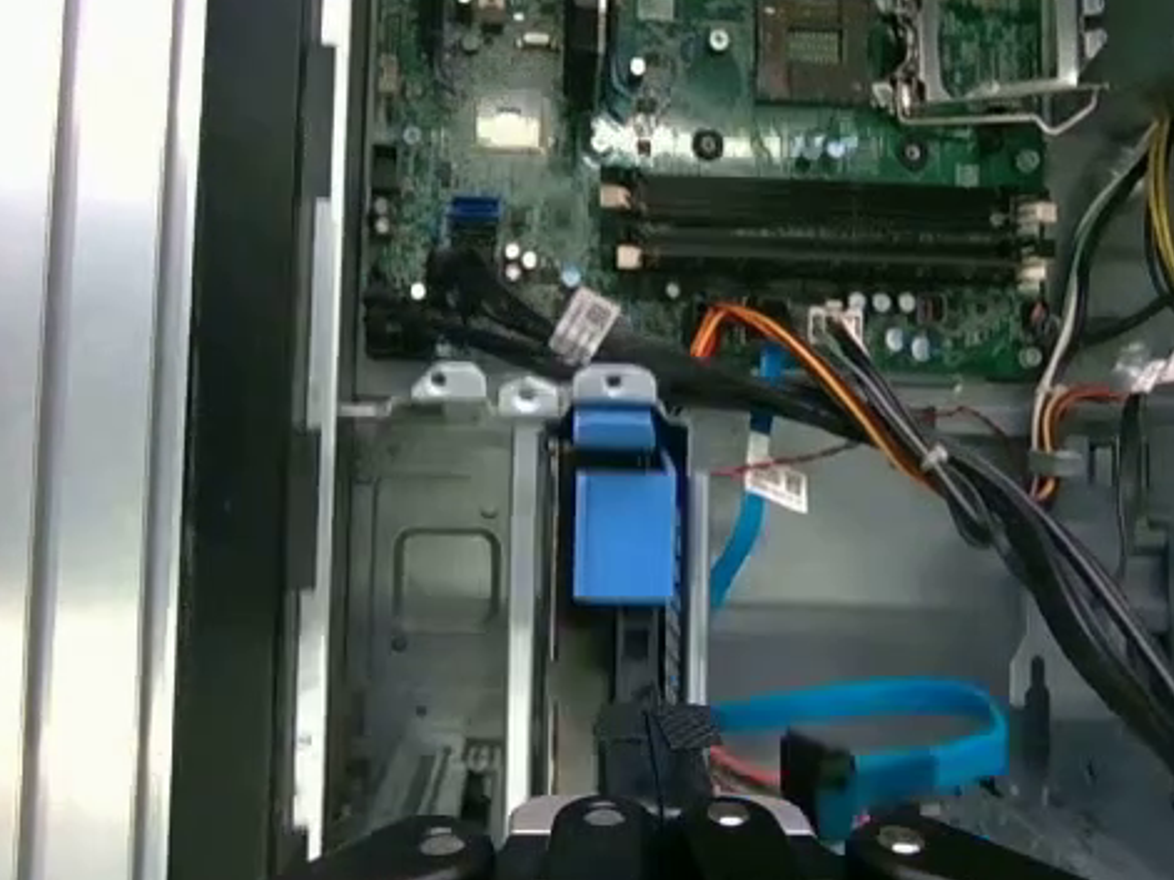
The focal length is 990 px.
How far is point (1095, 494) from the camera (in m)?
0.31
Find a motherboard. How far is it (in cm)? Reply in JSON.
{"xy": [731, 31], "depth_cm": 35.8}
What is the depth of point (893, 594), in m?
0.37
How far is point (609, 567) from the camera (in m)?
0.20
